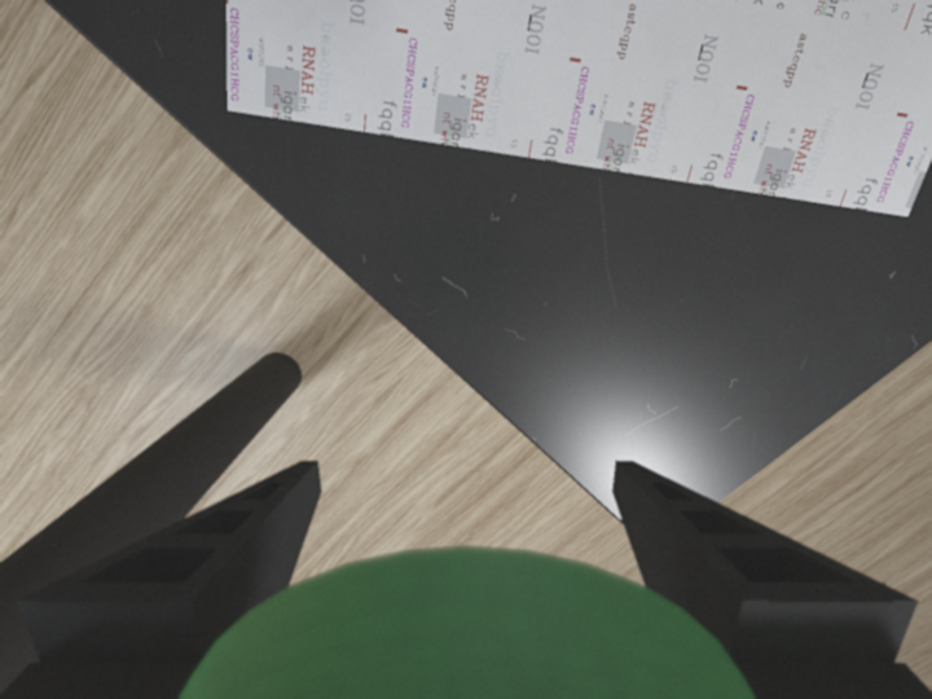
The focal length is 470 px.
The up/down move of the end effector in its own frame that lines it up with point (341, 20) is 129 millimeters up.
For the fingers to point right at point (387, 159), the wrist-cam view says move up.
Lining up the fingers on point (831, 119) means moving them 153 millimeters to the right and 93 millimeters up.
The side of the gripper that point (387, 159) is on is the left.
To be in line with point (341, 20), the fingertips should slide 49 millimeters to the left.
